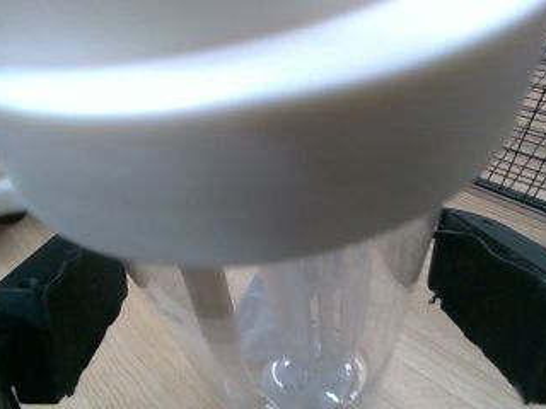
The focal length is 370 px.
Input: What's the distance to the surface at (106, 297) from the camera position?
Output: About 7.9 centimetres
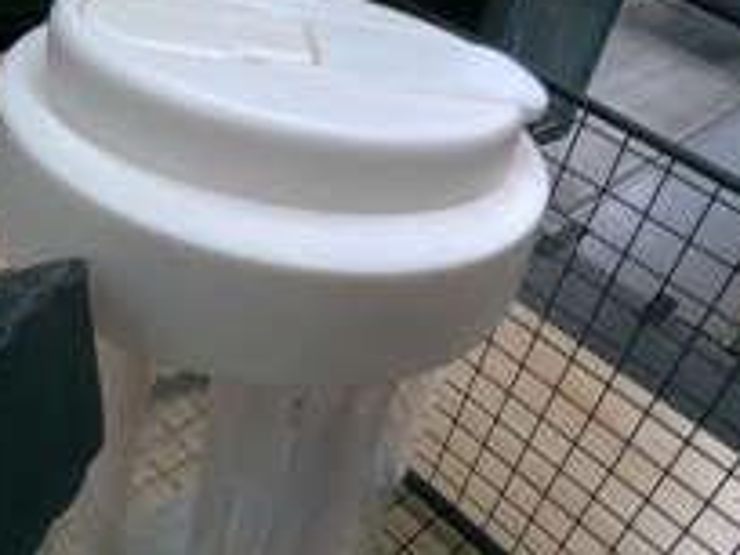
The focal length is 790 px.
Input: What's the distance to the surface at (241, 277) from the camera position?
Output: About 9.5 centimetres
